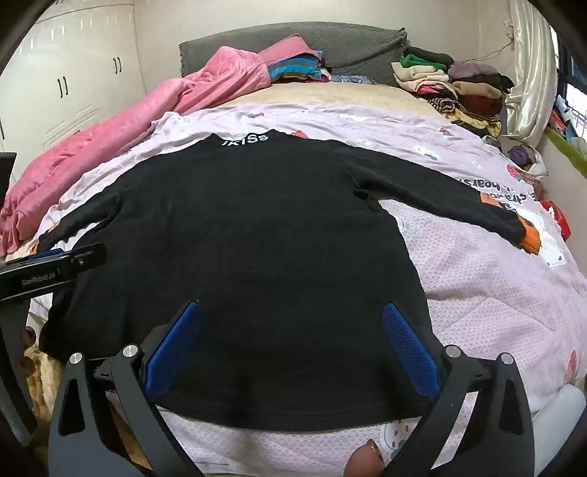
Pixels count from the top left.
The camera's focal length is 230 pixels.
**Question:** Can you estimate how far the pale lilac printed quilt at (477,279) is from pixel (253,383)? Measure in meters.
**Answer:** 0.221 meters

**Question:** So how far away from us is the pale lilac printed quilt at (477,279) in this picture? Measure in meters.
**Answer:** 0.164 meters

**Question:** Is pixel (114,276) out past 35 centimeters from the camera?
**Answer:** no

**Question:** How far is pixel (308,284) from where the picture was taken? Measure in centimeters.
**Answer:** 18.1 centimeters

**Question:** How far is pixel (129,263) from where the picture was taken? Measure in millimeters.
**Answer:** 200 millimeters

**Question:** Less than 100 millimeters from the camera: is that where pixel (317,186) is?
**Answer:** no

